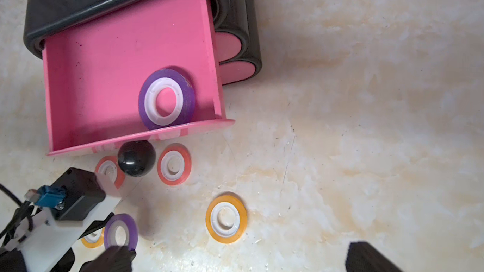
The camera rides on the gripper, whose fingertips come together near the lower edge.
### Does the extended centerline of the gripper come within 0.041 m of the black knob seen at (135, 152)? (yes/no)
no

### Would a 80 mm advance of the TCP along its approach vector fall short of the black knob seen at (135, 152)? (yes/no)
yes

